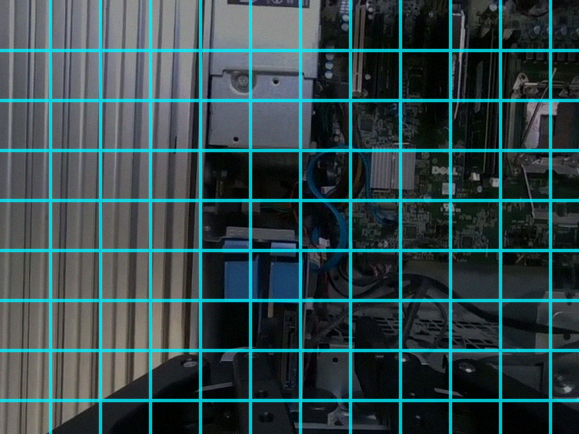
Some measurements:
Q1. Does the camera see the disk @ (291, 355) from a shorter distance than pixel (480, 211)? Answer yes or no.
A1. Yes

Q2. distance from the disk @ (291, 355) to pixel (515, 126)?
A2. 312 millimeters

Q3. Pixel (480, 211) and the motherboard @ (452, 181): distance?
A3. 42 millimeters

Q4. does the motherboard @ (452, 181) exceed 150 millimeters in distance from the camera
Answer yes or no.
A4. Yes

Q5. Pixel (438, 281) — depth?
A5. 375 millimeters

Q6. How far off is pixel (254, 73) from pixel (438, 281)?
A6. 283 millimeters

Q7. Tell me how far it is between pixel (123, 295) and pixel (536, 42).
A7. 500 millimeters

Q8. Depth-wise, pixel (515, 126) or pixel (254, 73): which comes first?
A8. Pixel (254, 73)

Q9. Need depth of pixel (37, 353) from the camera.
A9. 396 millimeters

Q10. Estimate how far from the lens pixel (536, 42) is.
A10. 349 millimeters

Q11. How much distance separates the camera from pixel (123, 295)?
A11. 393 millimeters

